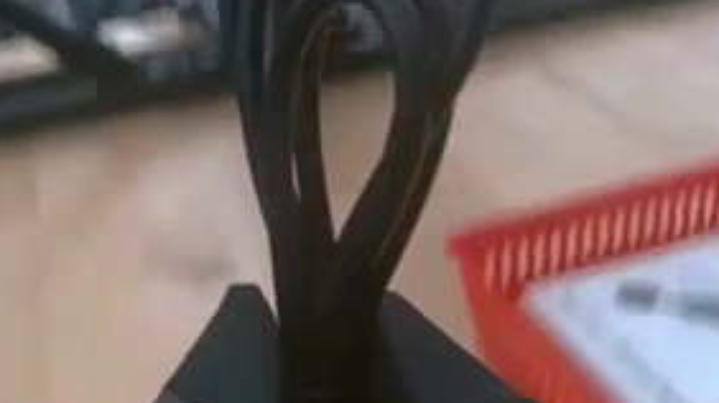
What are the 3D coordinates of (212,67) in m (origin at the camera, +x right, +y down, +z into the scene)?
(-0.101, -0.091, 0.561)

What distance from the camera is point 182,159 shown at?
49.2cm

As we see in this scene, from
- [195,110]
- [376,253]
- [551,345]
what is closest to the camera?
[376,253]

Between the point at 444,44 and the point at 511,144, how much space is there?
1.317 ft

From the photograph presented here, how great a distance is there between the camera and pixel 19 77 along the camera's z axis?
561 millimetres

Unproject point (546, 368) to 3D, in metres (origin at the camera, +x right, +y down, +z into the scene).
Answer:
(0.058, 0.052, 0.269)

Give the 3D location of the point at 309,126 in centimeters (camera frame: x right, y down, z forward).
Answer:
(-0.6, -0.9, 9.8)

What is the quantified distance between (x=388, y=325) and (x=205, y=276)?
30.6 cm

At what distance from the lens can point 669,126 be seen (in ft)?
1.643

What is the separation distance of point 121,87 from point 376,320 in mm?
484

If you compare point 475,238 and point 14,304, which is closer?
point 475,238

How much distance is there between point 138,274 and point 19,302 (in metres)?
0.058

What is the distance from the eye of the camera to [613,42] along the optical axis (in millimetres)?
612

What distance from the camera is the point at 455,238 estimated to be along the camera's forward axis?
1.010ft

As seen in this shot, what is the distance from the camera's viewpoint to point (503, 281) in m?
0.325

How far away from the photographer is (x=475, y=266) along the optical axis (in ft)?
0.962

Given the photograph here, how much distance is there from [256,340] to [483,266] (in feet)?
0.783

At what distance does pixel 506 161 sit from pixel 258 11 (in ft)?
1.268

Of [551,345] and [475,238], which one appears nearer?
[551,345]

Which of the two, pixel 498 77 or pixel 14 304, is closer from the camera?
pixel 14 304

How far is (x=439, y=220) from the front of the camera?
425 mm

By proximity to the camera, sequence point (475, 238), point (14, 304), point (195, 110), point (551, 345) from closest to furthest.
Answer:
1. point (551, 345)
2. point (475, 238)
3. point (14, 304)
4. point (195, 110)

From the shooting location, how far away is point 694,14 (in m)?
0.652
